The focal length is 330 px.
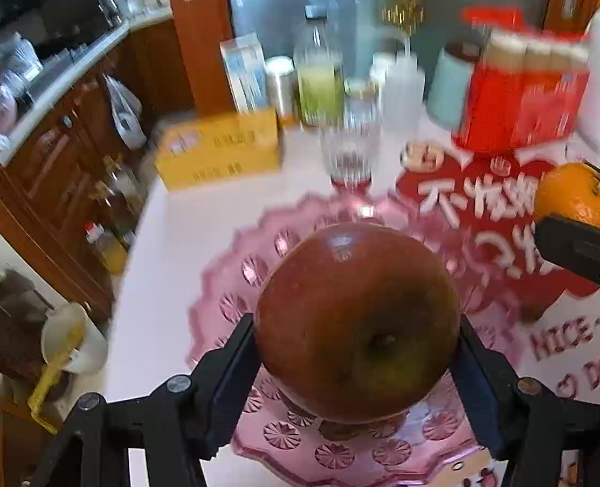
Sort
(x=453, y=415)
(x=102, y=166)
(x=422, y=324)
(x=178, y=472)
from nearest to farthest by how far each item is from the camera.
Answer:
1. (x=178, y=472)
2. (x=422, y=324)
3. (x=453, y=415)
4. (x=102, y=166)

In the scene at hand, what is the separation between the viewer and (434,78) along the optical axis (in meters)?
0.473

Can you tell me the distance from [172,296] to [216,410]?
31.9 centimetres

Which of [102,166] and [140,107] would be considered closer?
[102,166]

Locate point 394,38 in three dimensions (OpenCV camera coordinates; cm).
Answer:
(15.8, -37.1, 49.7)

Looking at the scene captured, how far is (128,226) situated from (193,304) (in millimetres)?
1255

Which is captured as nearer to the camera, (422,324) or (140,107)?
(422,324)

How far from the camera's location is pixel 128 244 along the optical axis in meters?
1.347

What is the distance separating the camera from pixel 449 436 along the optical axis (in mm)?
193

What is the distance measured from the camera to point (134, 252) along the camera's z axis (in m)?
0.413

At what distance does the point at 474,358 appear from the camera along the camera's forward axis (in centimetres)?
8.1

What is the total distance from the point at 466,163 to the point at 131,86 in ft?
5.996

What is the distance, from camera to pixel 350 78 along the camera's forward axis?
0.547m

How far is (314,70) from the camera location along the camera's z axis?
428 millimetres

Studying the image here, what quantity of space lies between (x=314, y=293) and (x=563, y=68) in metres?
0.562

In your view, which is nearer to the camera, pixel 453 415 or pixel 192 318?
pixel 453 415

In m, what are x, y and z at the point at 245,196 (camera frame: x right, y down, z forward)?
(-0.076, -0.063, 0.448)

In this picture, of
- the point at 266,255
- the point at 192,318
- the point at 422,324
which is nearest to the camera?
the point at 422,324

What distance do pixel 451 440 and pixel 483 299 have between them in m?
0.131

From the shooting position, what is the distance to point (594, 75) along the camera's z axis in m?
0.370

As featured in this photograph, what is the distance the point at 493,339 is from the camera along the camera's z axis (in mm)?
233

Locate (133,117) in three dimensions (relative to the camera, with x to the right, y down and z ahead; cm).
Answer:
(-85.3, -61.4, 142.8)

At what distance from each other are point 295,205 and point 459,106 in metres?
0.337
